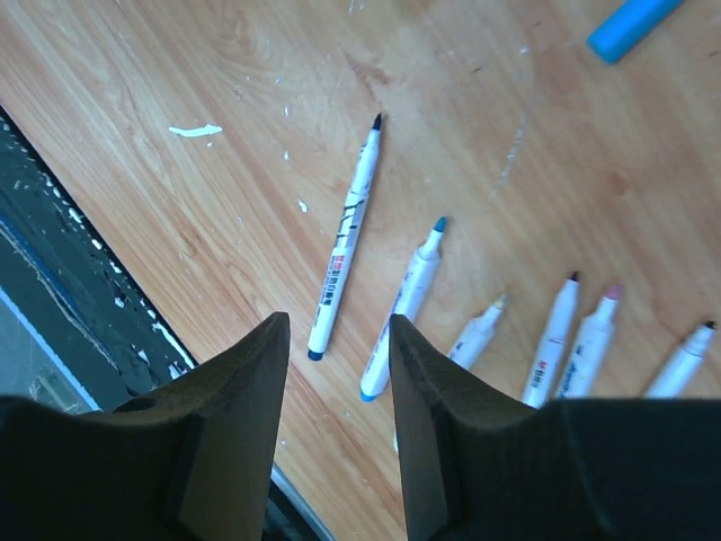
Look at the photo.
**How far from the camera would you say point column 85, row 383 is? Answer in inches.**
Approximately 13.6 in.

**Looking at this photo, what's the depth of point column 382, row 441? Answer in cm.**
Maybe 26.1 cm.

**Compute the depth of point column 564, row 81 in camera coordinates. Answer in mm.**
Looks like 166 mm.

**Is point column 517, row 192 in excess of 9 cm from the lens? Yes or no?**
Yes.

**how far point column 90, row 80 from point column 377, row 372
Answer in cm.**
Roughly 22.7 cm.

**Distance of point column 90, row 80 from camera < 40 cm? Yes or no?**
Yes.

